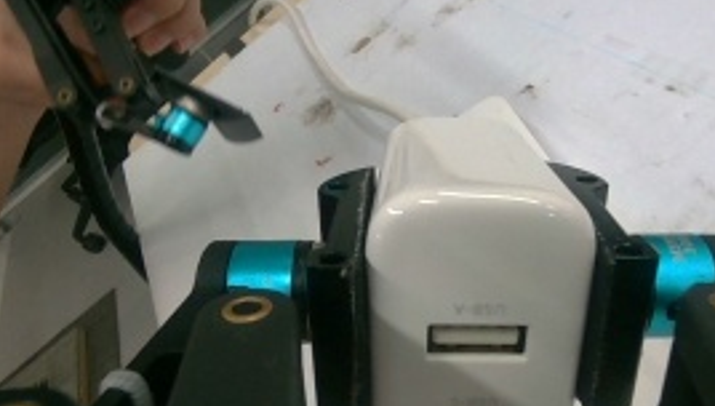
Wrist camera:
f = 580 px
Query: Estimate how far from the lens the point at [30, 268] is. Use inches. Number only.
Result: 104.9
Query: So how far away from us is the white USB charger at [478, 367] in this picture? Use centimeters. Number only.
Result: 8.5
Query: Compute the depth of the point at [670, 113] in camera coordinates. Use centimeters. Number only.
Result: 25.2
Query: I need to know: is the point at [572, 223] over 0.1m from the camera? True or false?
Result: false
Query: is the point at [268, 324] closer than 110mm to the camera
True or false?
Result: true
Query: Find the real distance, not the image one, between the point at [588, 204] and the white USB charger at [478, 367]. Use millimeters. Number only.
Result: 34
